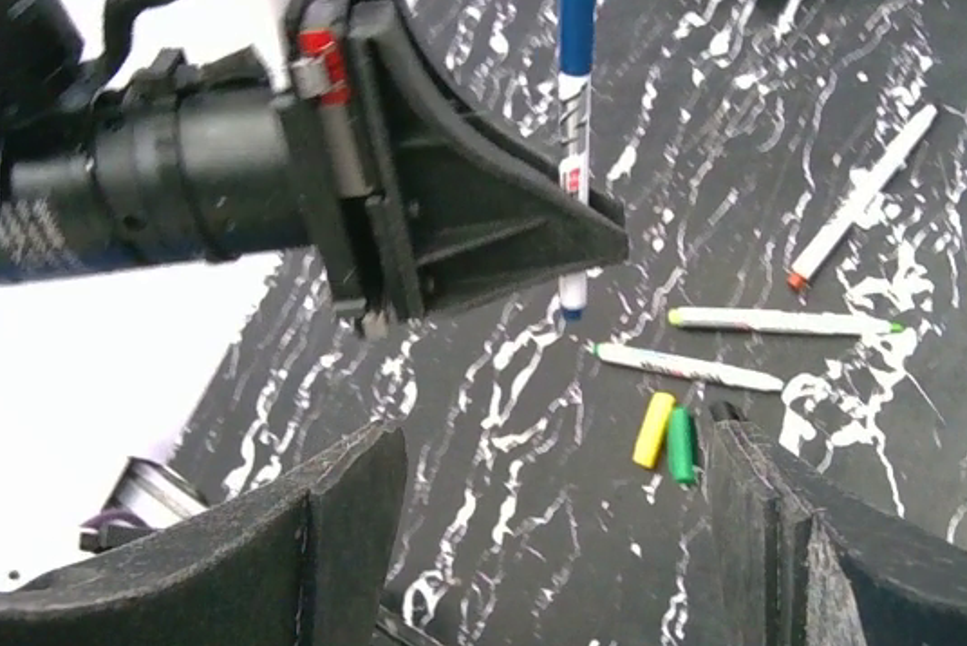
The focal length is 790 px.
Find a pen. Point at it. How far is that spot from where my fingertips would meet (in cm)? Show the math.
Where the fingertips would meet: pixel (553, 437), depth ≈ 14.9 cm
Pen: pixel (812, 257), depth ≈ 43.6 cm
Ahead = object depth − fingertip depth = 43.6 − 14.9 = 28.7 cm
Right of the fingertips ≈ 12.8 cm
Down from the fingertips ≈ -6.6 cm
Straight-line distance = √(ahead² + right² + down²) = √(28.7² + 12.8² + (-6.6)²) = 32.1 cm
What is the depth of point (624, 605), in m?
0.419
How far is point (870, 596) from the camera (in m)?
0.065
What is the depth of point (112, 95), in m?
0.227
